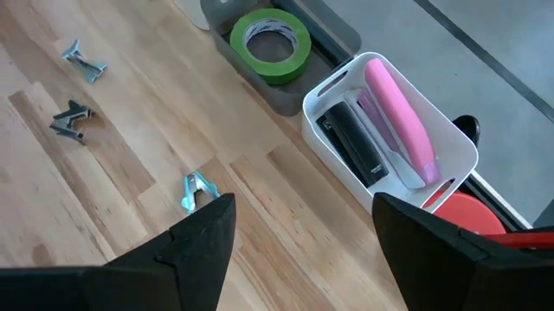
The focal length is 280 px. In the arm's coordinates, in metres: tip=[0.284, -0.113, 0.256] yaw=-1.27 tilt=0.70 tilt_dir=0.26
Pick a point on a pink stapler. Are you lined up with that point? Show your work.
Pink stapler: pixel (394, 112)
Where the gripper would land if it went straight down: (282, 238)
Error right in the picture ≈ 0.137 m
Error up in the picture ≈ 0.149 m
Picture right, in the arm's axes = (cos(yaw), sin(yaw)) = (cos(-1.27), sin(-1.27)) = (0.296, -0.955)
Picture up, in the arm's axes = (-sin(yaw), cos(yaw)) = (0.955, 0.296)
Move = error right × picture right + error up × picture up = 0.137 × (0.296, -0.955) + 0.149 × (0.955, 0.296) = (0.183, -0.087) m
Target = tip + move = (0.284, -0.113) + (0.183, -0.087) = (0.467, -0.200) m
Distance to move = √(0.183² + (-0.087)²) = 0.203 m
Lined up (within 0.02 m)? 0.203 ≥ 0.02, so no
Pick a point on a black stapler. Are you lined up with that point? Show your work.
Black stapler: pixel (351, 142)
Where the gripper would land if it went straight down: (282, 238)
Error right in the picture ≈ 0.089 m
Error up in the picture ≈ 0.121 m
Picture right, in the arm's axes = (cos(yaw), sin(yaw)) = (cos(-1.27), sin(-1.27)) = (0.296, -0.955)
Picture up, in the arm's axes = (-sin(yaw), cos(yaw)) = (0.955, 0.296)
Move = error right × picture right + error up × picture up = 0.089 × (0.296, -0.955) + 0.121 × (0.955, 0.296) = (0.142, -0.049) m
Target = tip + move = (0.284, -0.113) + (0.142, -0.049) = (0.426, -0.162) m
Distance to move = √(0.142² + (-0.049)²) = 0.150 m
Lined up (within 0.02 m)? 0.150 ≥ 0.02, so no
